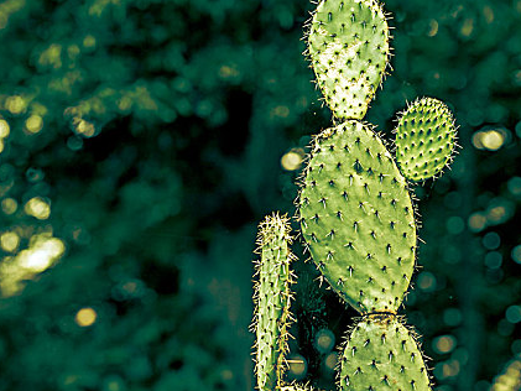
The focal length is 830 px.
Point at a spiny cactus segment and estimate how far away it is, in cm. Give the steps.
Pixel: (358, 219)
Edges: (338, 125), (378, 311)
Apparent size = √((378 - 338)² + (311 - 125)²) = 190 px
Actual size ≈ 24.0 cm
Distance from the camera = focal length × actual size / apparent size = 830 × 24.0 / 190 = 104.8 cm
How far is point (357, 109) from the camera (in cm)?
108.1
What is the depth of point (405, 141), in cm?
113.6
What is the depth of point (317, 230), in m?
1.048
